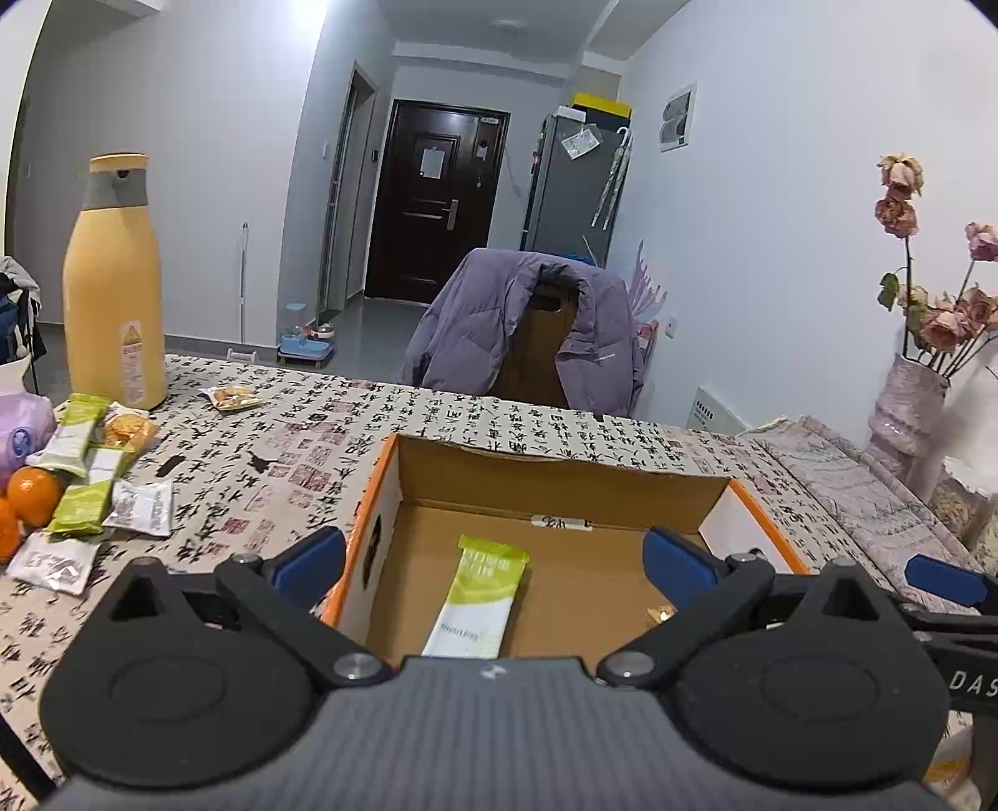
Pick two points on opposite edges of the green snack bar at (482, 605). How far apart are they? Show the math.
Physical span ≈ 4.4 cm
Endpoints: (447, 594), (510, 614)
Span in the image = √((510 − 447)² + (614 − 594)²) = 66 px
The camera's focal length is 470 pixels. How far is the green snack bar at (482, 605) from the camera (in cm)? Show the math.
Distance = focal length × physical span ÷ span in the image = 470 × 4.4 ÷ 66 = 31.3 cm
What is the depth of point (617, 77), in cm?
287.4
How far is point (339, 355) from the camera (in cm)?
288.8
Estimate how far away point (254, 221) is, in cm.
227.3
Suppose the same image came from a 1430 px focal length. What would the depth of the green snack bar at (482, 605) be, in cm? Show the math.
Distance = focal length × physical span ÷ span in the image = 1430 × 4.4 ÷ 66 = 95.3 cm
